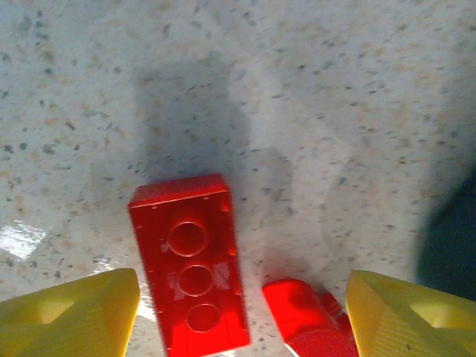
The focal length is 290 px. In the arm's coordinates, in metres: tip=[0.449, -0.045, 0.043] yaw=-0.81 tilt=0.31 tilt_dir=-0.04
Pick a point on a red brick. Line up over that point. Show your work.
Red brick: at (190, 275)
Where the gripper would land: (237, 271)
Gap right in the picture ≈ -0.016 m
Gap up in the picture ≈ 0.001 m
Picture right, in the arm's axes = (cos(yaw), sin(yaw)) = (cos(-0.81), sin(-0.81)) = (0.689, -0.724)
Picture up, in the arm's axes = (-sin(yaw), cos(yaw)) = (0.724, 0.689)
Move = gap right · picture right + gap up · picture up = -0.016 · (0.689, -0.724) + 0.001 · (0.724, 0.689) = (-0.010, 0.012) m
New position = tip + move = (0.449, -0.045) + (-0.010, 0.012) = (0.439, -0.033) m
Length of the move = √((-0.010)² + 0.012²) = 0.016 m
Already lined up (within 0.02 m)? 0.016 < 0.02, so yes
